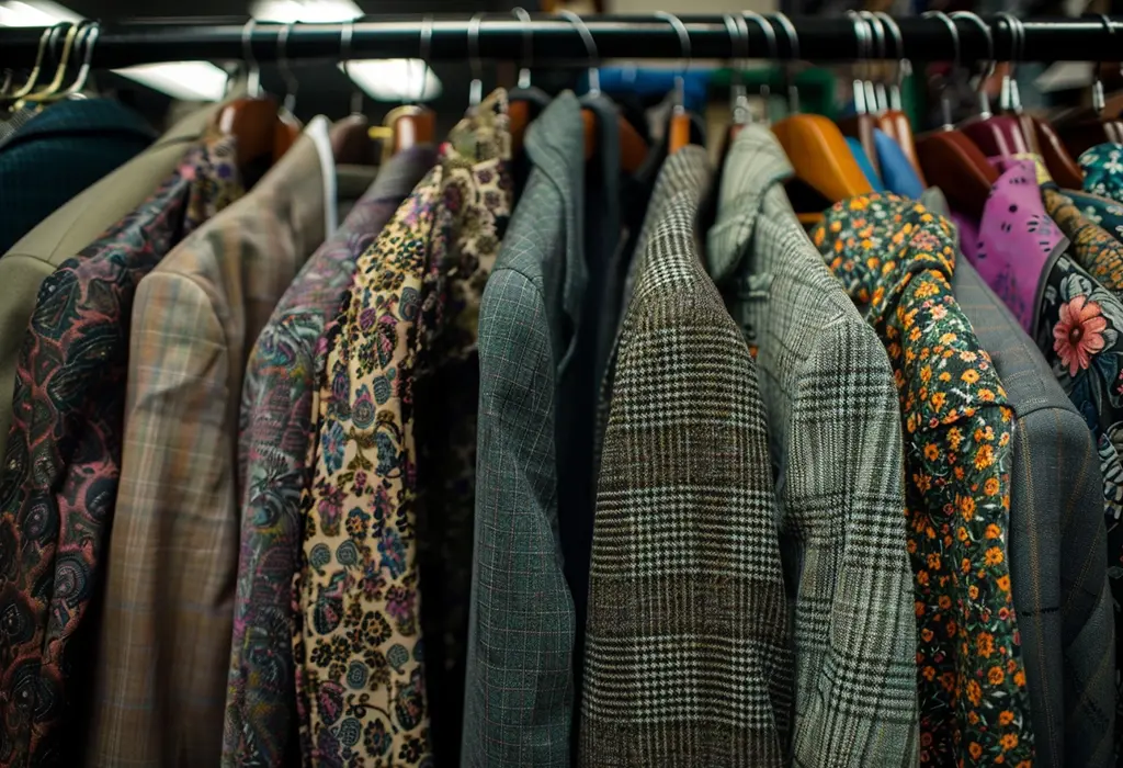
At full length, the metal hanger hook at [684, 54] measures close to 7.7cm.
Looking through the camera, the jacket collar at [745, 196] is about 57.2cm away.
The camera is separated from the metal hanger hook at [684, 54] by 66.8cm.
